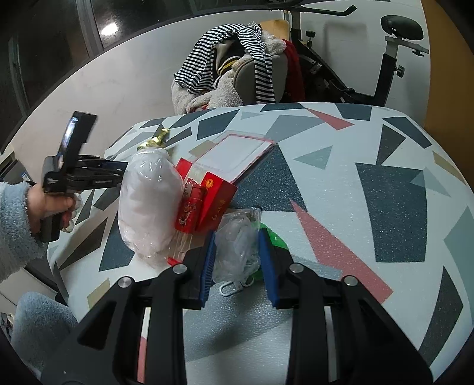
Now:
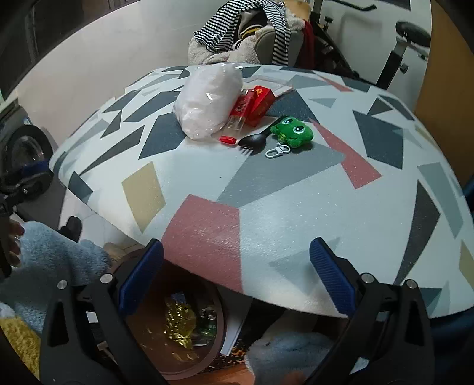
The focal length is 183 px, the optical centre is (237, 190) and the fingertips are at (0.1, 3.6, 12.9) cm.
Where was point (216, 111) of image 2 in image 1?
[150, 232]
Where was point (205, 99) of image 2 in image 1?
[132, 219]
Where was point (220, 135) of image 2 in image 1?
[167, 254]
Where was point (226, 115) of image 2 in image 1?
[168, 229]
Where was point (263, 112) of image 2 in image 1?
[221, 212]
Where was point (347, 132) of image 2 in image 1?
[348, 216]
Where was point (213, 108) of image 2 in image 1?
[145, 229]
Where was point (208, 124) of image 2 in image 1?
[148, 247]
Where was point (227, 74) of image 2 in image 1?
[149, 184]
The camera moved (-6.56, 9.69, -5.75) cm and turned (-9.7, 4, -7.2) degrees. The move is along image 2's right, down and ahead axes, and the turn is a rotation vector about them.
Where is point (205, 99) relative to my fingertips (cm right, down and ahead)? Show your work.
Match in image 1: (132, 219)
Lens distortion: too large to triangulate
Depth ≈ 19.4 cm
Right of the camera ≈ -3.8 cm
Down from the camera ≈ -10.7 cm
From the fingertips = (right, down, depth) - fingertips = (-3.8, -10.7, 19.4) - (0.1, 3.6, 12.9) = (-3.9, -14.3, 6.5) cm
Between the fingers? no
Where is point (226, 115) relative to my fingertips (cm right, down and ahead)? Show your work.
Match in image 1: (168, 229)
Lens distortion: too large to triangulate
Depth ≈ 21.3 cm
Right of the camera ≈ -1.3 cm
Down from the camera ≈ -9.2 cm
From the fingertips = (right, down, depth) - fingertips = (-1.3, -9.2, 21.3) - (0.1, 3.6, 12.9) = (-1.4, -12.8, 8.4) cm
Between the fingers? no
